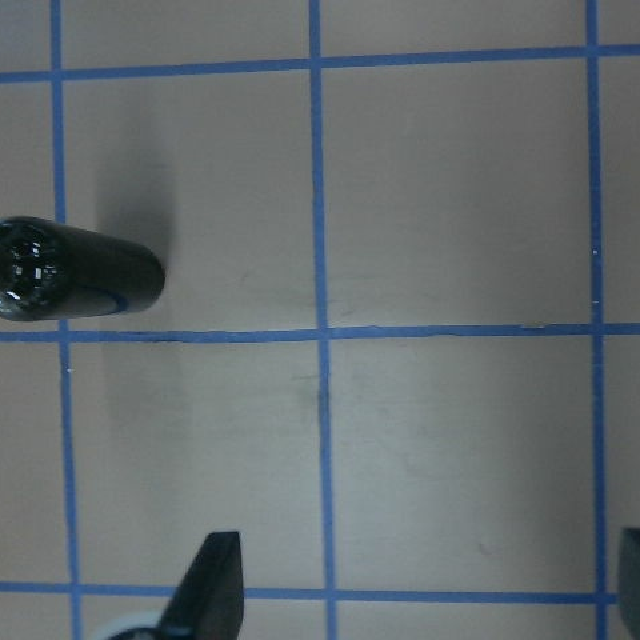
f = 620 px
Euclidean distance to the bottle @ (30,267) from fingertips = 349 mm
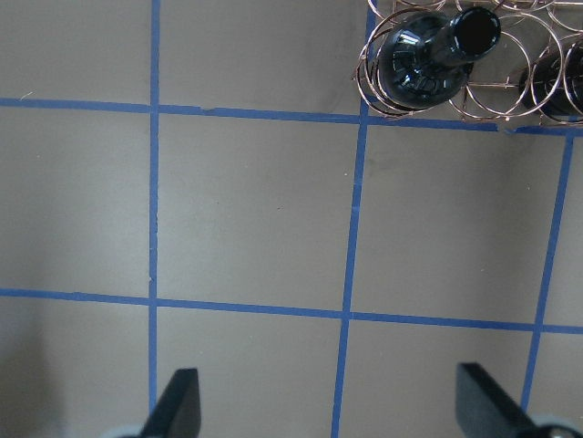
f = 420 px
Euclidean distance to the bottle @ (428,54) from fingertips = 220 mm
